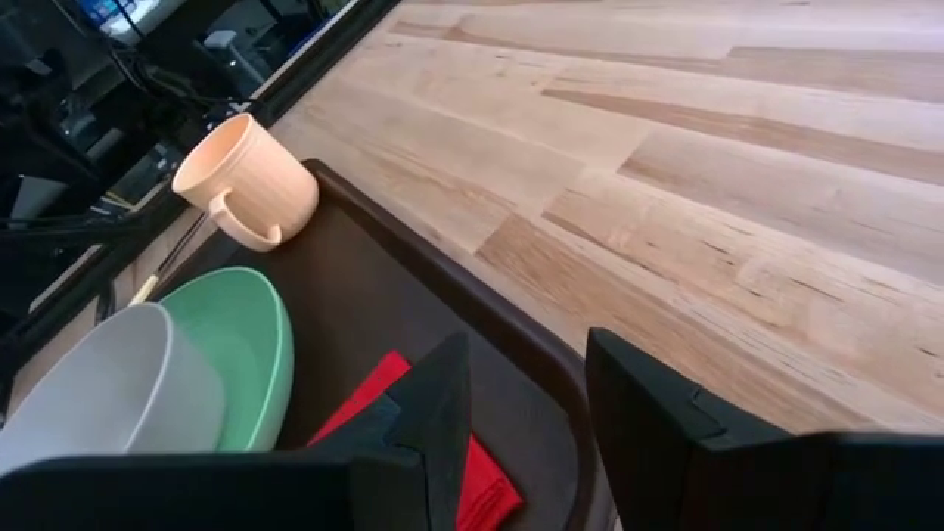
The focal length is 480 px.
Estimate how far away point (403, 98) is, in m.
0.486
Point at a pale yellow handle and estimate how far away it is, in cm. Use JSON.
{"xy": [260, 242], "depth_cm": 38.6}
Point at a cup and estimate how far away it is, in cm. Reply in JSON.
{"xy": [244, 182], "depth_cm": 37.1}
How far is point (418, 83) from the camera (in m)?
0.488
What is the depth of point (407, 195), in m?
0.380
